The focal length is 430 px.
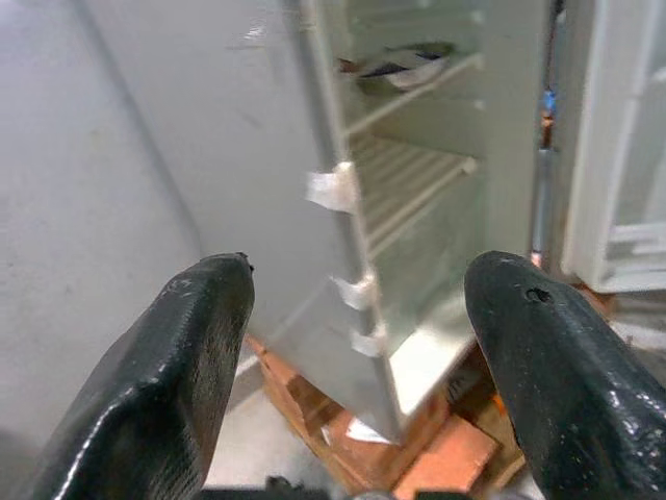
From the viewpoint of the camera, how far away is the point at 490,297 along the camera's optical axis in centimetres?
8.7

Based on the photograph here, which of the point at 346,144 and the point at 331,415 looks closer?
the point at 346,144

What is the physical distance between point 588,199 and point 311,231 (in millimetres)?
464

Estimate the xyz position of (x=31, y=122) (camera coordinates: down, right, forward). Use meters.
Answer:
(-0.176, -0.427, 0.585)

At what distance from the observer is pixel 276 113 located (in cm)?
35.0

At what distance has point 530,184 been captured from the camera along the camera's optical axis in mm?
717

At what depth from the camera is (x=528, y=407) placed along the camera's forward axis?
7.3cm

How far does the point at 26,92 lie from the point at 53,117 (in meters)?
0.041

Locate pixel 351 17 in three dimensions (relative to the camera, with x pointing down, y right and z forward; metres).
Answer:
(-0.421, 0.026, 0.763)

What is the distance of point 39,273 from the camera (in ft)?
2.133

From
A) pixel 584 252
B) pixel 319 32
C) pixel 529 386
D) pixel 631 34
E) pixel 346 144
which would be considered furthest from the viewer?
pixel 584 252

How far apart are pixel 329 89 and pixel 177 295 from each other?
280 millimetres

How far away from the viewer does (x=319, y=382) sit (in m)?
0.724

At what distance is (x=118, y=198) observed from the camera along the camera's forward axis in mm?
687

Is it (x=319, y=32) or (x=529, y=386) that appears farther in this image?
(x=319, y=32)

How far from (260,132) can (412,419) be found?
48.5 cm

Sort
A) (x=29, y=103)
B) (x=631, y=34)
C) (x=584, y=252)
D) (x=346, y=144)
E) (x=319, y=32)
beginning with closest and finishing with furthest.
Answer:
(x=319, y=32) → (x=346, y=144) → (x=631, y=34) → (x=29, y=103) → (x=584, y=252)

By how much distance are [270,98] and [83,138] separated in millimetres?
437

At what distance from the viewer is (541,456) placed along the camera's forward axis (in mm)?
70

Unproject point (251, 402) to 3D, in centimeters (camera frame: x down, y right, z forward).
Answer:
(36.4, -20.2, 99.3)

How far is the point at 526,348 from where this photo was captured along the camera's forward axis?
7.3 centimetres

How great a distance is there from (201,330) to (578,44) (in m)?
0.665

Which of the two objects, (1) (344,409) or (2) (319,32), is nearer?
(2) (319,32)
